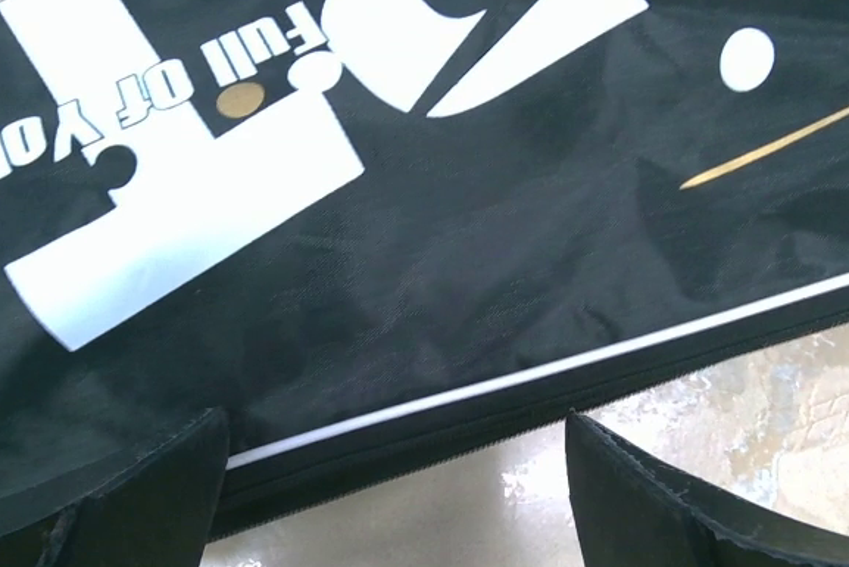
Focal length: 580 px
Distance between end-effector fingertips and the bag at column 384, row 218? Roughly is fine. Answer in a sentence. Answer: The separation between the fingertips and the bag measures 6cm.
